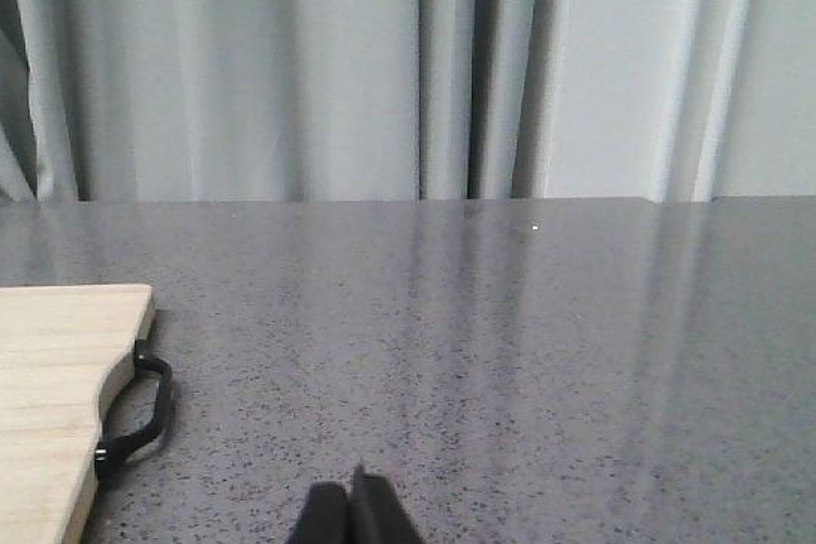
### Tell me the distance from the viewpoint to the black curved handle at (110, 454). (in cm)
28.2 centimetres

